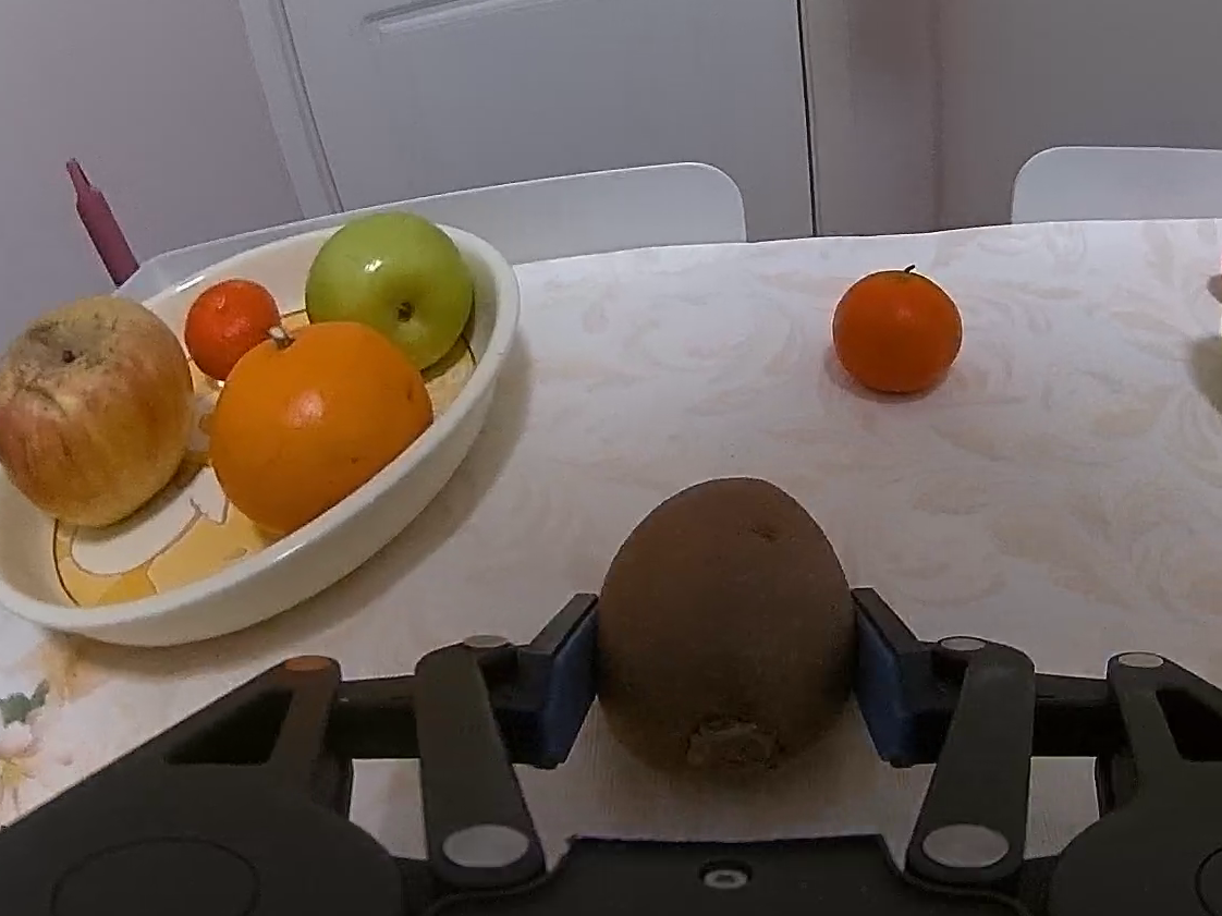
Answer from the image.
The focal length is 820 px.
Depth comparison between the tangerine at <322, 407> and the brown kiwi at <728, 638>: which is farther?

tangerine

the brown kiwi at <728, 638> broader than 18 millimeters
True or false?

True

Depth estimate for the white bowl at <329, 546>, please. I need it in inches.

6.5

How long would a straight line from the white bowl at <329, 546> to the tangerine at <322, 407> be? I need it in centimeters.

3.2

